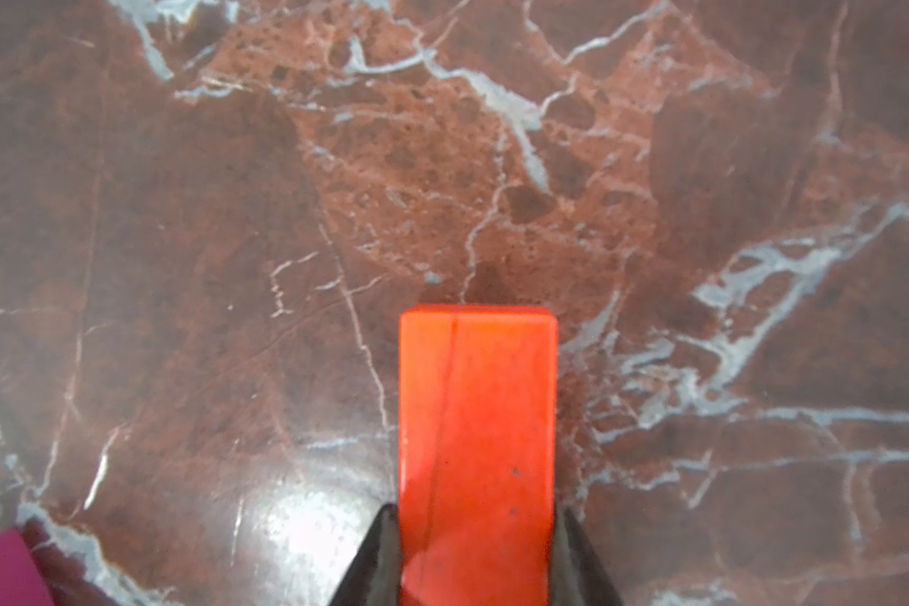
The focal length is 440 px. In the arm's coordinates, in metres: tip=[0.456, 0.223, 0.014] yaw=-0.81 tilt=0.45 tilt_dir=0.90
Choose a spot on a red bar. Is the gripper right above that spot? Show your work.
Red bar: pixel (477, 422)
Spot straight below the gripper: (473, 522)
Error right in the picture ≈ 0.002 m
Error up in the picture ≈ 0.025 m
Picture right, in the arm's axes = (cos(yaw), sin(yaw)) = (cos(-0.81), sin(-0.81)) = (0.689, -0.724)
Picture up, in the arm's axes = (-sin(yaw), cos(yaw)) = (0.724, 0.689)
Move = error right * picture right + error up * picture up = 0.002 * (0.689, -0.724) + 0.025 * (0.724, 0.689) = (0.019, 0.016) m
Goal = tip + move = (0.456, 0.223) + (0.019, 0.016) = (0.475, 0.239) m
Length of the move = sqrt(0.019^2 + 0.016^2) = 0.025 m
Lined up (within 0.02 m)? 0.025 >= 0.02, so no
